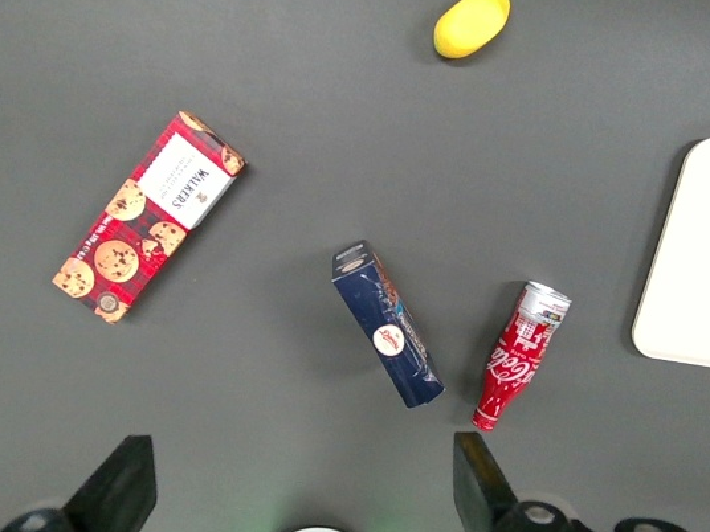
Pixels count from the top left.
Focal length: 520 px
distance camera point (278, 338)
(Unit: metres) 0.588 metres
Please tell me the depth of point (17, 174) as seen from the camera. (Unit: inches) 20.6 inches
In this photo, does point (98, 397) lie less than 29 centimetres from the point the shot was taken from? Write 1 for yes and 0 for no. 0
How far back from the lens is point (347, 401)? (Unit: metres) 0.609 metres
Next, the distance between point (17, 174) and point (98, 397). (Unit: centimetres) 26.7 centimetres
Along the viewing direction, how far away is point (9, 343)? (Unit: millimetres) 573 millimetres
